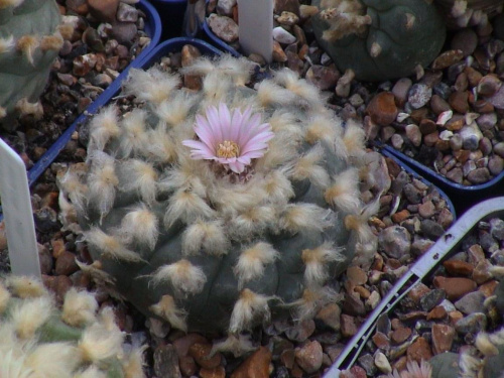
For the peyote cactus at (x=223, y=198), the width is 8.1cm.
The estimated distance from the peyote cactus at (x=223, y=198) to the pink flower at (x=230, y=137) is 1.9cm.
The estimate for the length of the brown pebble at (x=455, y=286) is 1.3cm.
